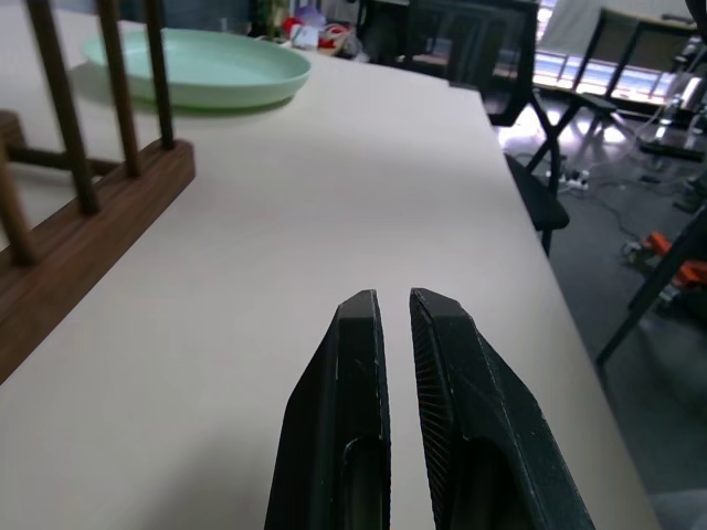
farther from lens, point column 91, row 55 or point column 534, row 267 ... Point column 91, row 55.
camera range to point column 351, row 181 ... 29.2 cm.
point column 481, row 54 camera depth ... 141.2 cm.
